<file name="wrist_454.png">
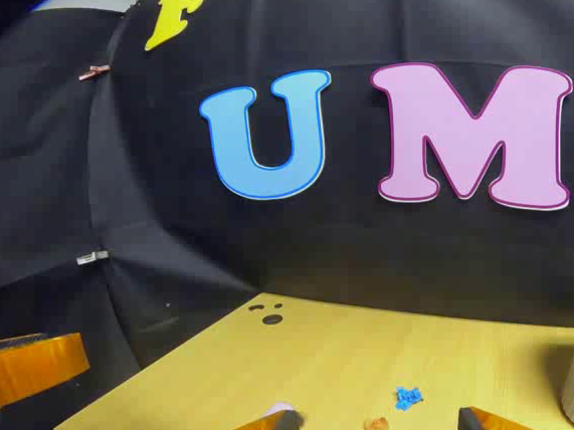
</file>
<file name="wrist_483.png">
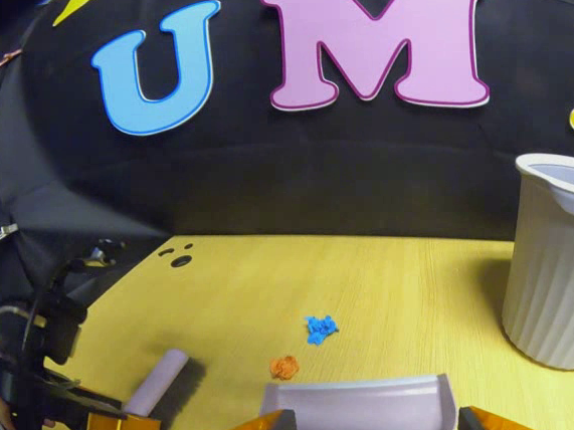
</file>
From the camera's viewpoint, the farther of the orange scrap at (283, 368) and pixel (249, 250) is pixel (249, 250).
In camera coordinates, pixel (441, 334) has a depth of 352 mm.
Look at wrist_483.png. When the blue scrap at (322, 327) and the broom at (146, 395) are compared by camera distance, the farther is the blue scrap.
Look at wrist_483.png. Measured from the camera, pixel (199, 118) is 627 mm away.
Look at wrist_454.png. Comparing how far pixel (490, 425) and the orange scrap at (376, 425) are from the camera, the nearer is pixel (490, 425).
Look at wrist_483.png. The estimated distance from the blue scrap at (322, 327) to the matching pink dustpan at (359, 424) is 166 mm.
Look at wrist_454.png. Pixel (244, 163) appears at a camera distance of 759 mm.
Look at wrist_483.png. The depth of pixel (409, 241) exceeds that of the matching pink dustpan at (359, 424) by 379 mm.
